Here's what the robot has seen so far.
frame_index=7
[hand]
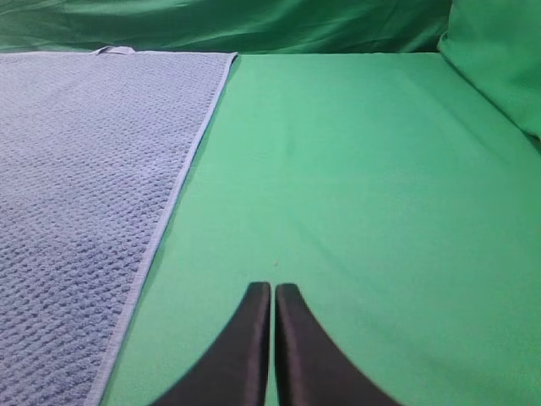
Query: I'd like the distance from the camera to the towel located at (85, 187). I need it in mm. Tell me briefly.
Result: Looks like 401 mm.
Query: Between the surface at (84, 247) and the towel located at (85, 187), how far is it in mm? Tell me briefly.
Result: I'd say 89 mm.
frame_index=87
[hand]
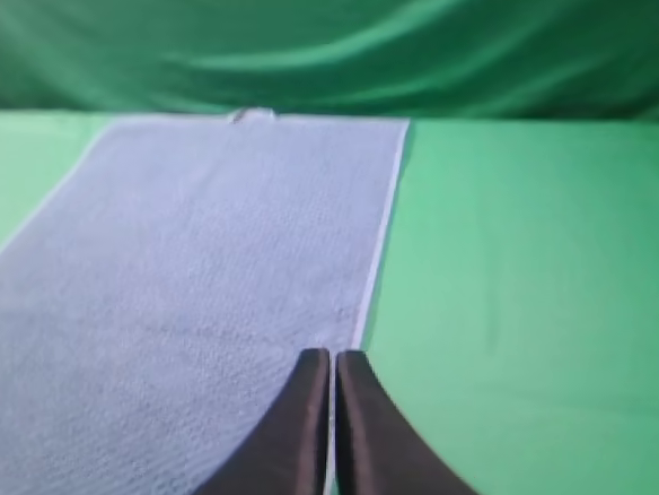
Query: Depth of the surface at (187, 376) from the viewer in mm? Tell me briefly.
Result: That's 452 mm.
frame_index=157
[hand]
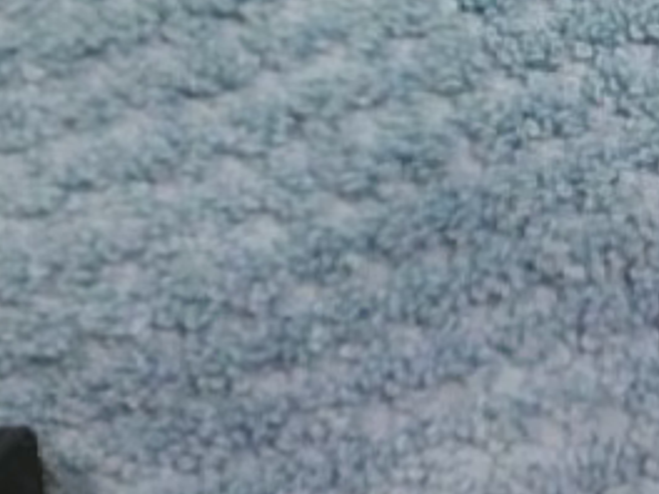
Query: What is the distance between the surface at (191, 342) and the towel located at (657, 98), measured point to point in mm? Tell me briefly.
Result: Best guess: 58 mm.
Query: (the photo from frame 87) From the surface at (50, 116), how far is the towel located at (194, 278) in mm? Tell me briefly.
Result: I get 443 mm.
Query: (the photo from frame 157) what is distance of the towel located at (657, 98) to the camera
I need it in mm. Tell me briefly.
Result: That's 132 mm.
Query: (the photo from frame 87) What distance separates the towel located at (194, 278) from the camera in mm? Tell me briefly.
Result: Approximately 530 mm.
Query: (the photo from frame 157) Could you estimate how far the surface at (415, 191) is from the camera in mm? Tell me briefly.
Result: The depth is 135 mm.
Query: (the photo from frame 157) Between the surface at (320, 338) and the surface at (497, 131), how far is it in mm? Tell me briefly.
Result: Approximately 30 mm.
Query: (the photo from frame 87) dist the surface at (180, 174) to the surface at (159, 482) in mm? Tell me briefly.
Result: 369 mm
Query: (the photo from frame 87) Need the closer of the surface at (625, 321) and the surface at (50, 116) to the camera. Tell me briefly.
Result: Looks like the surface at (625, 321).
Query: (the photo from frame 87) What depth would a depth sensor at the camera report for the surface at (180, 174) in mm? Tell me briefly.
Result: About 655 mm.
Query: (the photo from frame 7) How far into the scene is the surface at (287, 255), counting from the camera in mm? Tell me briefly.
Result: Estimated at 325 mm.
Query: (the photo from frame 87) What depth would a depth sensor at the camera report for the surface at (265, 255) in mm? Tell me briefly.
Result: Maybe 540 mm.
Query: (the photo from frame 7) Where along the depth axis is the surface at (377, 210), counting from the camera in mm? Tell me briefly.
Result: Approximately 365 mm.
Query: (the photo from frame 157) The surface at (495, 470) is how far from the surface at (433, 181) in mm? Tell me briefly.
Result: Somewhere around 32 mm.
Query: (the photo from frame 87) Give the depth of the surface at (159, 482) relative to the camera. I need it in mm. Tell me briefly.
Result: The depth is 383 mm.
